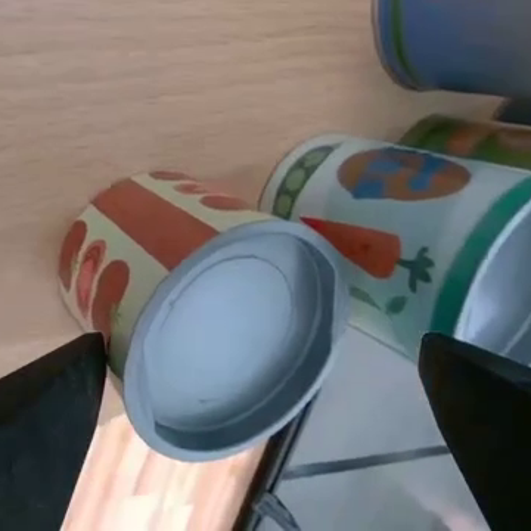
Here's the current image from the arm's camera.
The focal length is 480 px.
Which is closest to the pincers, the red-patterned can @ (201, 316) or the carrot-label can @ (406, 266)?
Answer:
red-patterned can
